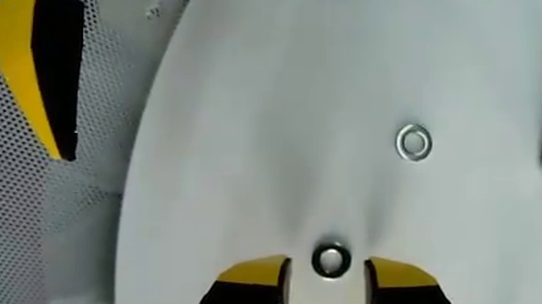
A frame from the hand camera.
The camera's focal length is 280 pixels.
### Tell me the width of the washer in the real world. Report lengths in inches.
0.7 in

